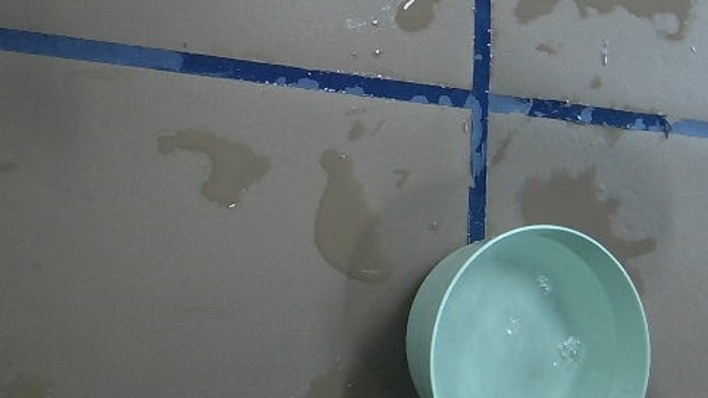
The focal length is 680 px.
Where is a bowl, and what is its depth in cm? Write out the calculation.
Position in the image: (528, 348)
Opposite edges: (407, 352), (649, 352)
Size in the image = 649 − 407 = 242 px
True size ≈ 12.0 cm
Depth = focal length × true size / size in the image = 680 × 12.0 / 242 = 33.7 cm
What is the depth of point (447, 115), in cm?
35.8
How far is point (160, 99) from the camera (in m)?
0.315
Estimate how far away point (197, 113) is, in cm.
32.0
